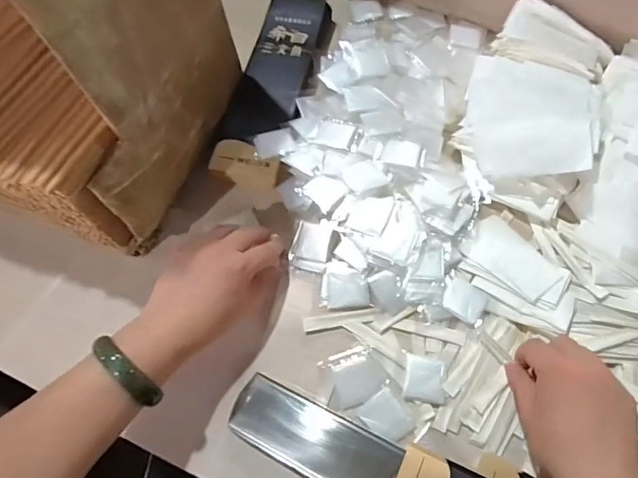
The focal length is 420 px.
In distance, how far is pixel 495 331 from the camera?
0.40 meters

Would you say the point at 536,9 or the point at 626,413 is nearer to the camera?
the point at 626,413

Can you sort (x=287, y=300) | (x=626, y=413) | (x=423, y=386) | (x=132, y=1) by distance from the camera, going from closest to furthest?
1. (x=626, y=413)
2. (x=132, y=1)
3. (x=423, y=386)
4. (x=287, y=300)

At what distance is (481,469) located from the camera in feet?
1.13

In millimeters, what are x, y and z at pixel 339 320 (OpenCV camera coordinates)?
(24, 82, 435)

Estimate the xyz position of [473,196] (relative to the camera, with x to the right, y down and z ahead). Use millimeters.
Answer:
(172, -47, 449)

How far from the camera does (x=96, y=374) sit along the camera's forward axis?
35.0cm

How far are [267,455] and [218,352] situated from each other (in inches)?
4.16

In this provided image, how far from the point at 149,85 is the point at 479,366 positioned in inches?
15.52

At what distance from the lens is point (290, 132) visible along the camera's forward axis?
485mm

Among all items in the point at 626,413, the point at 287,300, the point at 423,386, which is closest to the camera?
the point at 626,413

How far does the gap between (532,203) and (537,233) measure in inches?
1.38

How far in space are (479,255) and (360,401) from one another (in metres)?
0.19

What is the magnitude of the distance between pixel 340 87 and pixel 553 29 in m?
0.26

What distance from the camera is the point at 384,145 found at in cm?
46.2

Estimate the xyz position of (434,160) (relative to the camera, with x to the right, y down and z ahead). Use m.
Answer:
(0.130, -0.087, 0.452)

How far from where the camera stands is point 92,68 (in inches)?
12.98

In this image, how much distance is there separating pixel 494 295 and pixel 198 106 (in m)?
0.36

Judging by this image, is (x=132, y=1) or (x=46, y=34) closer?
(x=46, y=34)

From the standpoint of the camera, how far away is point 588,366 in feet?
0.99

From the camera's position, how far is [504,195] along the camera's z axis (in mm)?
435

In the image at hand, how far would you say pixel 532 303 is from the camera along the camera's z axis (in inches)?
15.46
